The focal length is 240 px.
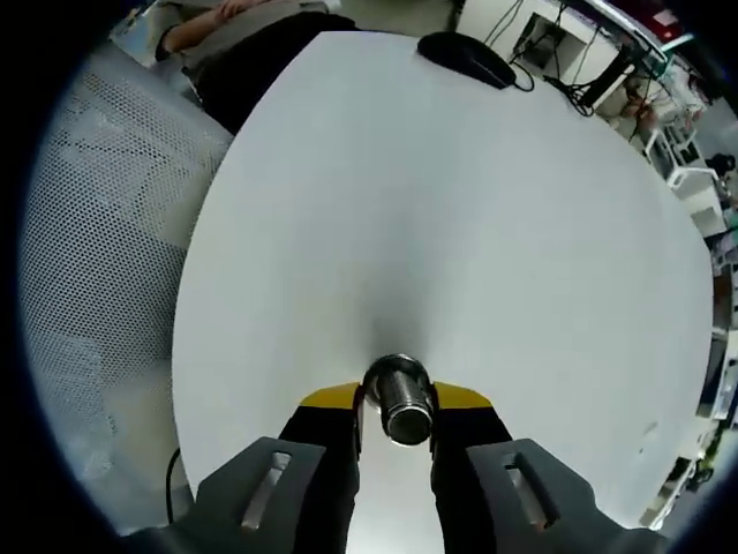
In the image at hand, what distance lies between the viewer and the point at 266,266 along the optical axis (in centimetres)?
14.8

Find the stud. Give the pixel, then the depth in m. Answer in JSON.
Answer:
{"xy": [400, 398], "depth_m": 0.083}

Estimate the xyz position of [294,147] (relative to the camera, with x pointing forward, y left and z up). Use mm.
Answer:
(161, 71, 101)

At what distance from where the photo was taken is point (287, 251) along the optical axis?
0.150 meters

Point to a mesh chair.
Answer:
[104, 266]

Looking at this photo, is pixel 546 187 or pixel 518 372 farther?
pixel 546 187

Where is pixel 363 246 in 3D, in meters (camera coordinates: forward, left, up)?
(0.153, 0.014, 0.019)

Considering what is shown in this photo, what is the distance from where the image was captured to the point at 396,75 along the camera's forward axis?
178 millimetres

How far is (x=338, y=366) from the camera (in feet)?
0.464

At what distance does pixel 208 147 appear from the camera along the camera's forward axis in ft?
0.499

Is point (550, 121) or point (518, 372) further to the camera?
point (550, 121)

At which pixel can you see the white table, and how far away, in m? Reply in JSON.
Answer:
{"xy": [461, 208], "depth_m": 0.159}

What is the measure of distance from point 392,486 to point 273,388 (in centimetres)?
11.3

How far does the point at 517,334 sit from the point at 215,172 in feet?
0.936

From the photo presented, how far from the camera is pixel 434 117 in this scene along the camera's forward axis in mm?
171

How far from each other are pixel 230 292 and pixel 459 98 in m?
0.253

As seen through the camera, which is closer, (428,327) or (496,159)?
(428,327)

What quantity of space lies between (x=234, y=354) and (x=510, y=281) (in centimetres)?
19.8

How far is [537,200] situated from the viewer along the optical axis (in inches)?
6.49

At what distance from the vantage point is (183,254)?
167 millimetres
